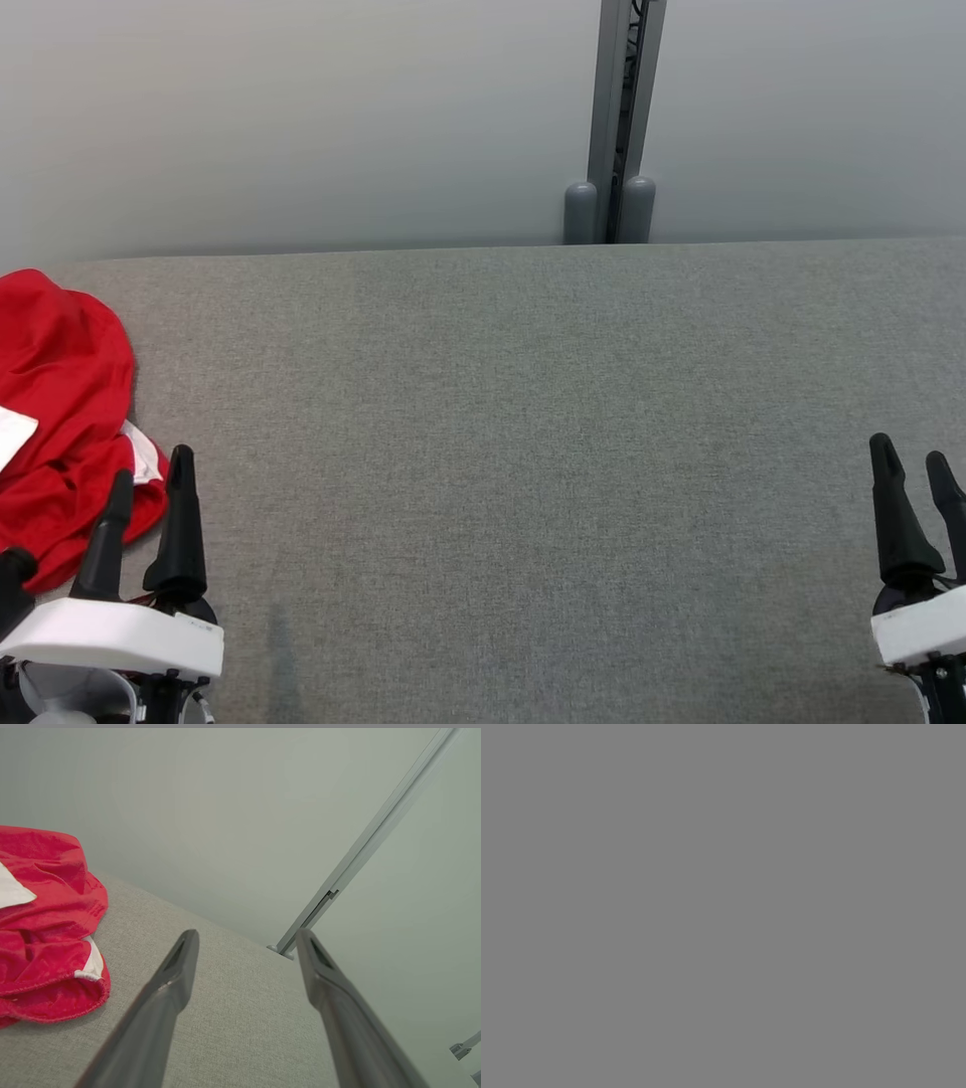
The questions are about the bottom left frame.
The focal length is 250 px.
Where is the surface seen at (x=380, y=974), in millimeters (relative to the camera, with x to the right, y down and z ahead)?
(521, 247, 876)

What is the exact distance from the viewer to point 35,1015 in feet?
0.604

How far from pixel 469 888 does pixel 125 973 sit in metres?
0.975

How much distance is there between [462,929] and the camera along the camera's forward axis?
79.1cm

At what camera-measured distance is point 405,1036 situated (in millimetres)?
495

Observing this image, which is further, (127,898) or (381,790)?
(381,790)

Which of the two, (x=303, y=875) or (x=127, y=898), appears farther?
(x=303, y=875)

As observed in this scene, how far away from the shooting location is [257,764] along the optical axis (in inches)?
23.34

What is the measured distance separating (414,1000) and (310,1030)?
2.845 ft

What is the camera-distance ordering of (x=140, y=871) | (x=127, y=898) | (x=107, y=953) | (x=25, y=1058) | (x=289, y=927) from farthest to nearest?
(x=289, y=927)
(x=140, y=871)
(x=127, y=898)
(x=107, y=953)
(x=25, y=1058)

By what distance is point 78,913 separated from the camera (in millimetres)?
271

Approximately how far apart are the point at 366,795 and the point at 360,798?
0.015 metres

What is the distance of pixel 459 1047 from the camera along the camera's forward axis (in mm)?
1057

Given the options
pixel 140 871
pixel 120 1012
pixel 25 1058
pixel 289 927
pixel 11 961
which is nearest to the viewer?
pixel 25 1058

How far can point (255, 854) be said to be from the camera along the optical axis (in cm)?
68.6

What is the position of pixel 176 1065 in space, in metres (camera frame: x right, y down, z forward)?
(-0.057, 0.139, 0.212)

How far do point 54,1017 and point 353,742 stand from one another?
2.417 feet

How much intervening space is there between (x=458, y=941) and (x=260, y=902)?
72.7 cm

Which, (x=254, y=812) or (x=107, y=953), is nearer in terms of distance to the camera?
(x=107, y=953)

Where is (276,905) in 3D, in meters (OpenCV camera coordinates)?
(0.111, -0.007, 0.756)

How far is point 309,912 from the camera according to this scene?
76.7cm

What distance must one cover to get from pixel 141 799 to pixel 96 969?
514 millimetres

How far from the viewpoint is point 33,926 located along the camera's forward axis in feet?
0.717
